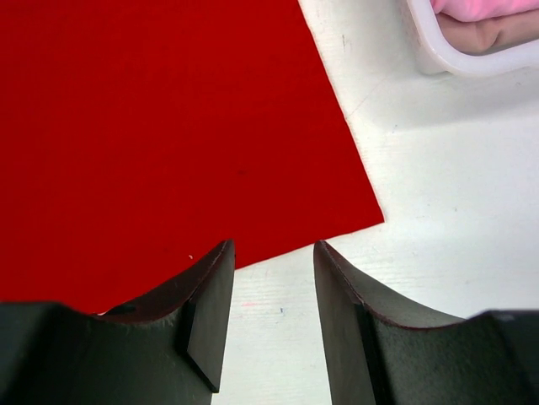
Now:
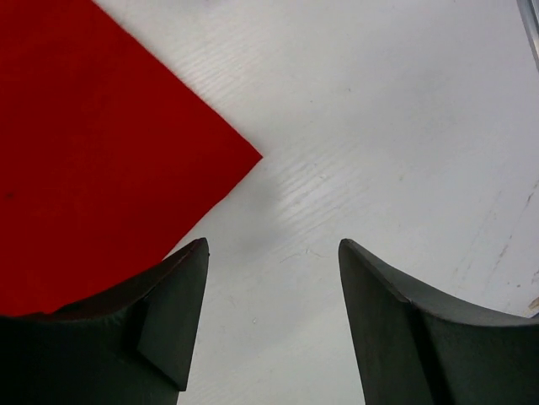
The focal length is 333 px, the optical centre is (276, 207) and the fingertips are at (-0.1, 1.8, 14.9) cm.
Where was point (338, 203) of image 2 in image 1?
[416, 275]
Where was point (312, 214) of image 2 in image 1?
[396, 273]
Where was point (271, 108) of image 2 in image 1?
[403, 196]
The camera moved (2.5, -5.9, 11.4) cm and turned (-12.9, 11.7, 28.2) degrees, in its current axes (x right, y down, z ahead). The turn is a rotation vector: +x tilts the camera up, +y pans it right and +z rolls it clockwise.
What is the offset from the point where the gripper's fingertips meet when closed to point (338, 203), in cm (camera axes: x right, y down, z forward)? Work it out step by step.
Same point in image 1: (416, 275)
Lens distortion: small
Corrected for the turn = (416, 275) rotated by (12.9, -11.7, -28.2) degrees = (340, 147)
Disparity in y = 147 - 203 = -56 px
Pixels from centre = 147 - 207 = -60 px
Depth = (focal length × move down - pixels from centre × move ahead) / disparity = (333 × (-5.9) - (-60) × 11.4) / (-56) = (-1964.7 - (-684)) / (-56) = -1280.7 / (-56) = 22.9 cm
Right of the camera = (x - centre x) × depth / focal length = (338 - 276) × 22.9 / 333 = 4.3 cm
Down from the camera = (y - centre y) × depth / focal length = (203 - 207) × 22.9 / 333 = -0.3 cm
Offset = (right, down, depth) - fingertips = (4.3, -0.3, 22.9) - (-0.1, 1.8, 14.9) = (4.4, -2.1, 8.0) cm
Between the fingers? no
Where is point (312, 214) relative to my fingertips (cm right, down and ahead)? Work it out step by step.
Same point in image 1: (396, 273)
Lens distortion: small
Corrected for the turn = (396, 273) rotated by (12.9, -11.7, -28.2) degrees = (324, 154)
Disparity in y = 154 - 214 = -60 px
Pixels from centre = 154 - 207 = -53 px
Depth = (focal length × move down - pixels from centre × move ahead) / disparity = (333 × (-5.9) - (-53) × 11.4) / (-60) = (-1964.7 - (-604.2)) / (-60) = -1360.5 / (-60) = 22.7 cm
Right of the camera = (x - centre x) × depth / focal length = (312 - 276) × 22.7 / 333 = 2.5 cm
Down from the camera = (y - centre y) × depth / focal length = (214 - 207) × 22.7 / 333 = 0.5 cm
Offset = (right, down, depth) - fingertips = (2.5, 0.5, 22.7) - (-0.1, 1.8, 14.9) = (2.6, -1.3, 7.8) cm
Between the fingers? no
